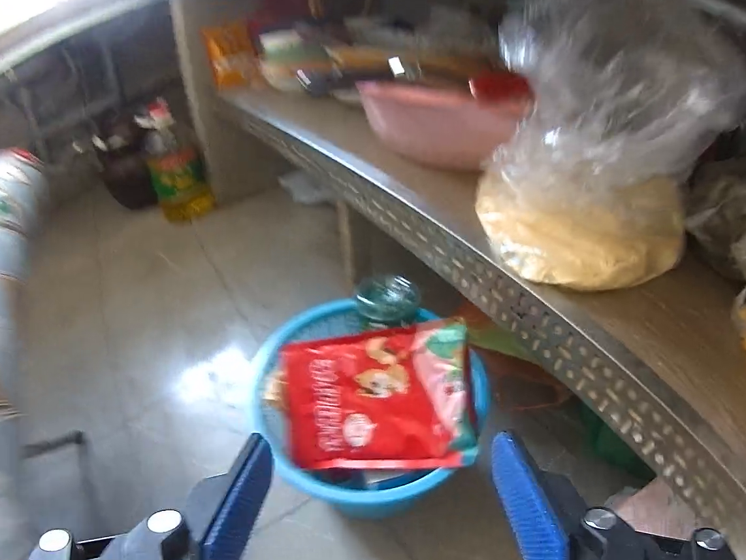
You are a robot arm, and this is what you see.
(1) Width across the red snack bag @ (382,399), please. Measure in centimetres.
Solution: about 13.4 centimetres
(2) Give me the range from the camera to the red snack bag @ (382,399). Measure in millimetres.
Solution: about 383 millimetres
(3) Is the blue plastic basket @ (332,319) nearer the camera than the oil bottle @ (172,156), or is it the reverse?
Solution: the blue plastic basket
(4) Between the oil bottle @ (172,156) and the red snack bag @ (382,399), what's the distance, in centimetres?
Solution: about 89.7 centimetres
